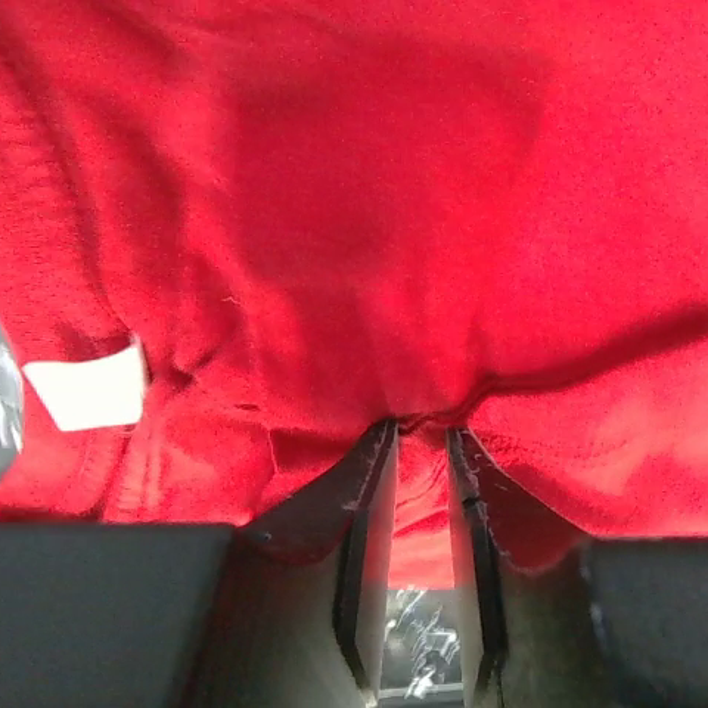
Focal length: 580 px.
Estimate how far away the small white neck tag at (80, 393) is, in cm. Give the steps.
Actual size ~ 2.5 cm
Endpoints: (43, 402), (147, 379)
Size in the image = sqrt((147 - 43)**2 + (402 - 379)**2) = 107 px
Depth = focal length * actual size / size in the image = 580 * 2.5 / 107 = 13.6 cm
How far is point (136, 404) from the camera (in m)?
0.13
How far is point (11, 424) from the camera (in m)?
0.14
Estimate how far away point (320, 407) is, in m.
0.14
